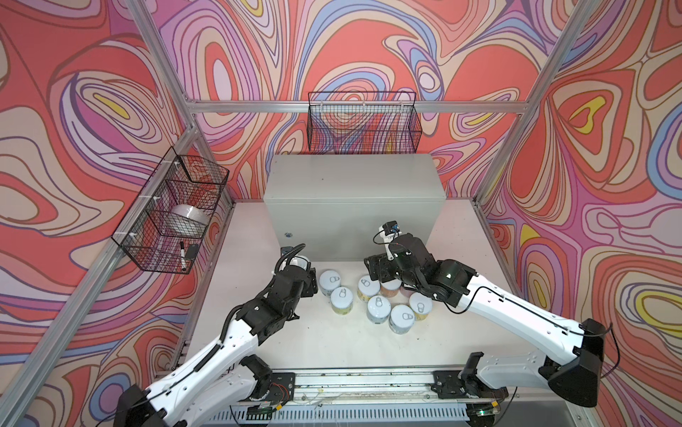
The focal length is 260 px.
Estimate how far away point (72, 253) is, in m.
0.535
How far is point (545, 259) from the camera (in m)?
0.859
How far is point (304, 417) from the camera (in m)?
0.709
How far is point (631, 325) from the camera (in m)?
0.608
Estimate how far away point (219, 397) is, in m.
0.540
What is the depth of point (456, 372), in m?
0.768
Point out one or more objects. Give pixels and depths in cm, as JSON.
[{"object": "white tape roll", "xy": [187, 219], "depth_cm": 71.3}, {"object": "aluminium base rail", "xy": [333, 397], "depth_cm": 73.1}]
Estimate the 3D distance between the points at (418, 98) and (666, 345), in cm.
90.5
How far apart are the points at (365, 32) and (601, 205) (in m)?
0.812
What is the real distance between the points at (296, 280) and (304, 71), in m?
0.691
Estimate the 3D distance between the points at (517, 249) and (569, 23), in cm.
72.3
